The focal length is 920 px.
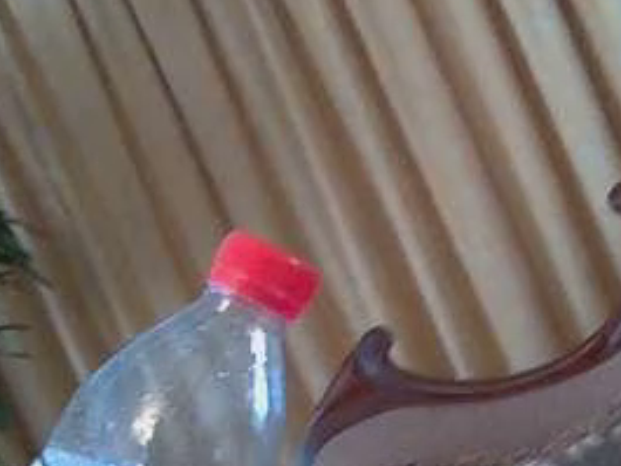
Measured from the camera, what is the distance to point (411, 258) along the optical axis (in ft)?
7.637

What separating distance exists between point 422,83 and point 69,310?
120.7 cm

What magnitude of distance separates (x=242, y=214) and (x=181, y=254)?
0.220m

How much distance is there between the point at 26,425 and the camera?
2746mm

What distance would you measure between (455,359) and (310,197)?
561 millimetres

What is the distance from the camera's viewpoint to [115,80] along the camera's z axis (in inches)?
100.83

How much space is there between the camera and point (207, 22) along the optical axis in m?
2.456

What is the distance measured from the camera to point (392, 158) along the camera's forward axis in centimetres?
231.8

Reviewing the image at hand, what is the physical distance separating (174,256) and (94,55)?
58.4cm

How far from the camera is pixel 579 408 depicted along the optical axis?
1.602 m

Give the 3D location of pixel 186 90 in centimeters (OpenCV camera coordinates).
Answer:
(-32.2, -37.4, 249.5)

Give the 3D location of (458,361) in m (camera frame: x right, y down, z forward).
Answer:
(0.376, 0.327, 2.292)

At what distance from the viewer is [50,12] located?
8.554 ft

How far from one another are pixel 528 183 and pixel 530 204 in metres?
0.051

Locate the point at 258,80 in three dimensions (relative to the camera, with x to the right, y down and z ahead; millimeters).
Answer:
(-128, -390, 2424)

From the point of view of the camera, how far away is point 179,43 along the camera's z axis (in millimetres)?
2489

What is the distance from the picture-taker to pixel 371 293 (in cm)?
236.9
